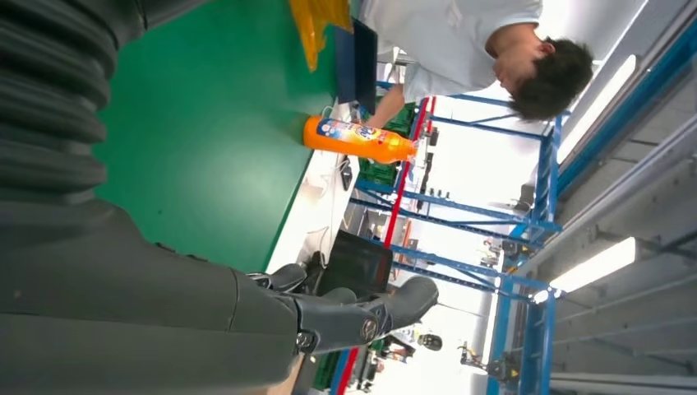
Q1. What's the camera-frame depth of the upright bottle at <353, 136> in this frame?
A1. 81.3 cm

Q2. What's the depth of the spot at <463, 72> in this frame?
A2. 107.6 cm

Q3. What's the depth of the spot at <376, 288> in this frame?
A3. 161.7 cm

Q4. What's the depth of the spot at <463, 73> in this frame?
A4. 108.0 cm

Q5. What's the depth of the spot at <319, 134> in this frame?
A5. 83.7 cm

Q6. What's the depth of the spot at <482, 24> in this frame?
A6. 95.8 cm

